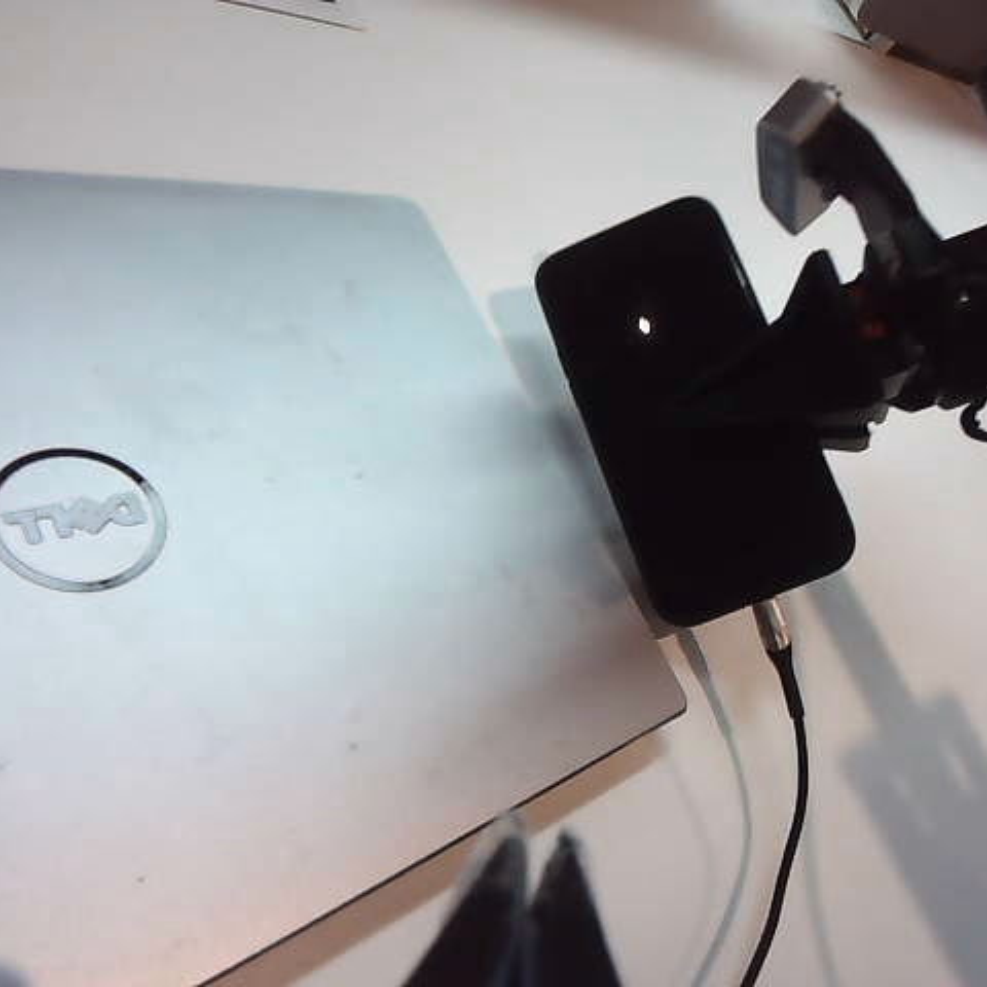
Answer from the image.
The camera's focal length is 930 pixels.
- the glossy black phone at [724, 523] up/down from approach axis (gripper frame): Down: 3.8 inches.
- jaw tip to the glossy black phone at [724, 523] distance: 10.1 inches.
